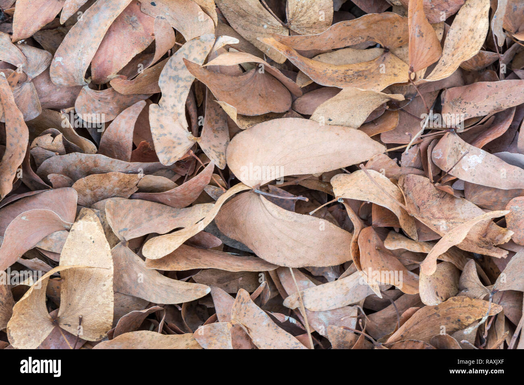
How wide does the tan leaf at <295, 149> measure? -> 0.025 m
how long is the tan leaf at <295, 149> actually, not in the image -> 0.069 m
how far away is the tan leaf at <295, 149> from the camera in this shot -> 0.290 m
